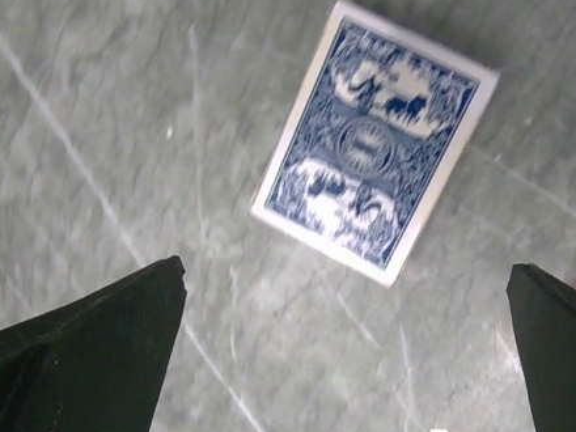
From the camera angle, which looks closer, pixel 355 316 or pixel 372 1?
pixel 372 1

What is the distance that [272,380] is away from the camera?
0.273 metres

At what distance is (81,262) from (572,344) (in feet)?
0.811

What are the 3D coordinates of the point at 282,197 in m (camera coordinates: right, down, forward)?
(-0.002, -0.008, 0.228)

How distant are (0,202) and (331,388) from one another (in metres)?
0.187

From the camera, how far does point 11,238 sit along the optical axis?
1.001 ft

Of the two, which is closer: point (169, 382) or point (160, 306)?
point (160, 306)

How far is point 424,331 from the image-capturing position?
9.49 inches

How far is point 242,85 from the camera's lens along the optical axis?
0.243 m

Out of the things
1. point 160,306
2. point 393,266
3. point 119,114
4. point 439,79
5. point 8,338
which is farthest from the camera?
point 119,114

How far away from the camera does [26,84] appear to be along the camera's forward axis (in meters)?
0.279

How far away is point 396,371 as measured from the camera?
0.821 ft

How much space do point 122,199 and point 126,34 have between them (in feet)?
0.244

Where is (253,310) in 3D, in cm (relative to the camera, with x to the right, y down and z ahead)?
(-1.5, 4.4, 26.7)

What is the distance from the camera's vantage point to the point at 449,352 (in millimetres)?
239

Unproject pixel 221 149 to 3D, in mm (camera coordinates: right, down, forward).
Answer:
(-28, -29, 253)

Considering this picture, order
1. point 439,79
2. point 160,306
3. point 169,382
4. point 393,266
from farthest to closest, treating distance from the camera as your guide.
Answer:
point 169,382
point 393,266
point 439,79
point 160,306

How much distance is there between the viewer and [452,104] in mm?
197

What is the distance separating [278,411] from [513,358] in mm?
114

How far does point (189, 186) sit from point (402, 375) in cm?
12.7

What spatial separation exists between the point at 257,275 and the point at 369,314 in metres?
0.054

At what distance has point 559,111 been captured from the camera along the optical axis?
0.660ft
